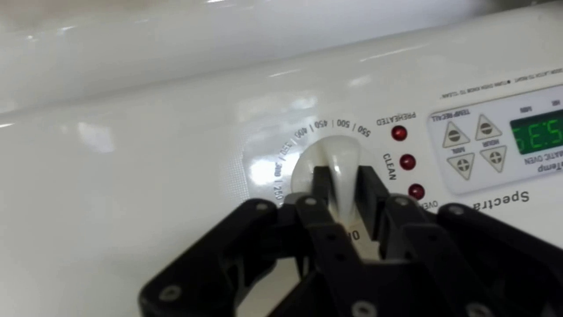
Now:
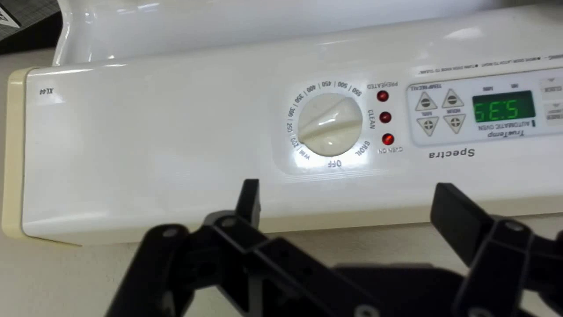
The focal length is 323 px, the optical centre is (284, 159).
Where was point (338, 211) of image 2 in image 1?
hidden
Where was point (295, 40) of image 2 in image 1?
[269, 67]
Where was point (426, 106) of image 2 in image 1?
[456, 141]
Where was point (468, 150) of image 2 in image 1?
[520, 194]
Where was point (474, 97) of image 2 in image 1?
[512, 122]
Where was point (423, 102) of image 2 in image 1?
[451, 135]
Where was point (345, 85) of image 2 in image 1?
[348, 124]
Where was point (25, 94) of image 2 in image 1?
out of view
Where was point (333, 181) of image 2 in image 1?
hidden
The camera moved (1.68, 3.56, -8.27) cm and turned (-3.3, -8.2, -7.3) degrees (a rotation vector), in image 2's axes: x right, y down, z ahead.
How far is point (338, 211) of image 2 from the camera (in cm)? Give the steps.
Match in image 1: hidden, so can't triangulate
Depth by eye ≈ 26.0 cm
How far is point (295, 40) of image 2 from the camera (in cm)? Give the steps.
Match in image 1: (269, 67)
Lens distortion: small
With the camera's turn undone = (269, 67) rotated by (3.3, 8.2, 7.3) degrees = (329, 48)
Parallax in x = 329 − 295 = 34 px
Pixels from centre = 329 − 284 = 45 px
Depth = (focal length × move right − pixels from centre × move ahead) ÷ parallax = (323 × 1.68 − 45 × (-8.27)) ÷ 34 = (542.64 − (-372.15)) ÷ 34 = 914.79 ÷ 34 = 26.9 cm
